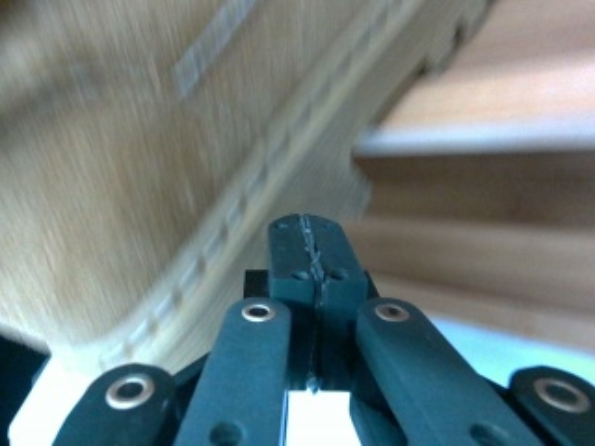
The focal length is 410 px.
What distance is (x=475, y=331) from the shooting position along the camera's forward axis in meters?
0.266

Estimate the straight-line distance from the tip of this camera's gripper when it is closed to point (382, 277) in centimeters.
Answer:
21.4

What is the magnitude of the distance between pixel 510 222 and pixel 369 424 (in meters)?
0.258

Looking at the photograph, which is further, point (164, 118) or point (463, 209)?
point (463, 209)

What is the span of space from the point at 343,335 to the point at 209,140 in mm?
59

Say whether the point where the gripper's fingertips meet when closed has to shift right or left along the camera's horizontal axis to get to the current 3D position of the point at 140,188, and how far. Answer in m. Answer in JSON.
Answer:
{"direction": "left", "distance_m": 0.036}

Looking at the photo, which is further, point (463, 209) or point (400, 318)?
point (463, 209)

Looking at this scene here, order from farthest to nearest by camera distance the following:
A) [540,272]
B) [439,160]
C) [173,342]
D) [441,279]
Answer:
[439,160] → [441,279] → [540,272] → [173,342]

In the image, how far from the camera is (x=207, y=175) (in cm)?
10.4

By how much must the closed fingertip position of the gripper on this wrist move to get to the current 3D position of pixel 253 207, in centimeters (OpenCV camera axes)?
(-1.2, -1.1, 0.2)

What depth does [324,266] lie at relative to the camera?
8.5 centimetres

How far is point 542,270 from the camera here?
0.862ft

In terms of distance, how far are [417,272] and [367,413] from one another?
24.1 cm

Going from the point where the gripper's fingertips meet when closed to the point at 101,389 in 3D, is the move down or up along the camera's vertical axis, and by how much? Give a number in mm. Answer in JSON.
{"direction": "down", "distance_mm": 18}

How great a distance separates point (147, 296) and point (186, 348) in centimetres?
1.6

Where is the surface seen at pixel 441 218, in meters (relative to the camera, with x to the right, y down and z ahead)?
(0.109, -0.004, 0.317)

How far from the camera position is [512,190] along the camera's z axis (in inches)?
11.86

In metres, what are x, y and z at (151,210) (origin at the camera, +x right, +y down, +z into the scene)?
(-0.035, -0.003, 0.094)

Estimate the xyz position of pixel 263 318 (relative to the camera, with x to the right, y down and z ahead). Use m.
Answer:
(-0.006, 0.017, 0.072)

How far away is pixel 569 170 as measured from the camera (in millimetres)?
289

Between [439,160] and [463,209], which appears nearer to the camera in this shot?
[463,209]

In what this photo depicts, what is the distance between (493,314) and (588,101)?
0.605 ft

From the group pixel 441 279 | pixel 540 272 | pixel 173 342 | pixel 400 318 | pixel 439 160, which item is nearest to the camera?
pixel 400 318

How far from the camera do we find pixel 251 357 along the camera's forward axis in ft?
0.204

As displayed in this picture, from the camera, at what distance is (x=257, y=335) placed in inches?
2.65

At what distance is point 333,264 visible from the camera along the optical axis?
0.280 feet

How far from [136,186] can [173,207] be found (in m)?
0.010
